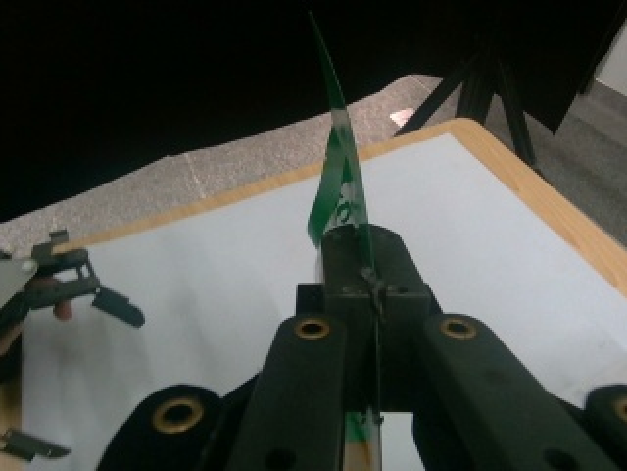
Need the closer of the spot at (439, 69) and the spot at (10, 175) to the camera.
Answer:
The spot at (10, 175)
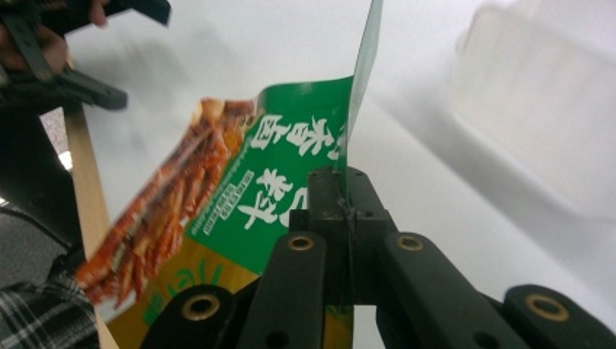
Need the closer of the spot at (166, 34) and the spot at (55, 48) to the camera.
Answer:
The spot at (55, 48)
